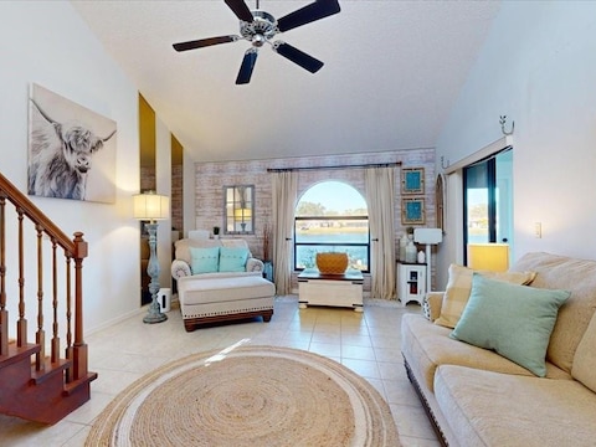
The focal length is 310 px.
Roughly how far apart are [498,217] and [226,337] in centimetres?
349

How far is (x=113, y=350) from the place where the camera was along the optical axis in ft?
8.76

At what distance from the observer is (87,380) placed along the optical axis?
1.91 meters

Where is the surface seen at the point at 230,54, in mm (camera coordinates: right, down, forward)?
(-768, -1875, 3364)

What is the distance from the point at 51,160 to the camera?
8.65ft

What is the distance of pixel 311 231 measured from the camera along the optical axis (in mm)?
5307

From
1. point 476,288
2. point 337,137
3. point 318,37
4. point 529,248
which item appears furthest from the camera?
point 337,137

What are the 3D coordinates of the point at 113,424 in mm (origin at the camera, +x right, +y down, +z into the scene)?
(-1081, 1168, 1709)

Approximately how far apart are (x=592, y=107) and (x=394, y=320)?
2.65 meters

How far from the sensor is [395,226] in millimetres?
5043

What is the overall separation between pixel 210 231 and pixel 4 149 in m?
3.27

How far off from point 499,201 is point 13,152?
5193 mm

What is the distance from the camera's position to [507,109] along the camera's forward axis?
9.67 feet

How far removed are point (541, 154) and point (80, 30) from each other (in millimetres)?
4355

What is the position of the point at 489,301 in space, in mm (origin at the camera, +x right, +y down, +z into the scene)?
(1050, 431, 1827)

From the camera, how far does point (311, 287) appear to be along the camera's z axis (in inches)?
168

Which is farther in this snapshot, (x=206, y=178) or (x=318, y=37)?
(x=206, y=178)

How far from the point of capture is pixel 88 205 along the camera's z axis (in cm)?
305

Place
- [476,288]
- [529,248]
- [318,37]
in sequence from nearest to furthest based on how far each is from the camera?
[476,288] < [529,248] < [318,37]

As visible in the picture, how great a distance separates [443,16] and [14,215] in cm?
419

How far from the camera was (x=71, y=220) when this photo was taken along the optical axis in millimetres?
2837

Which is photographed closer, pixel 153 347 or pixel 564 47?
pixel 564 47

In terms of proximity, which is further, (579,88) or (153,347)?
(153,347)
